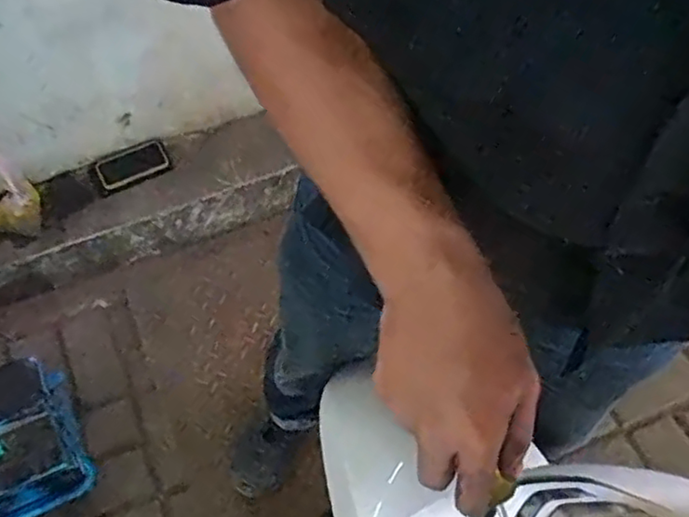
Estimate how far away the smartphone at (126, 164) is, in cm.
142.9
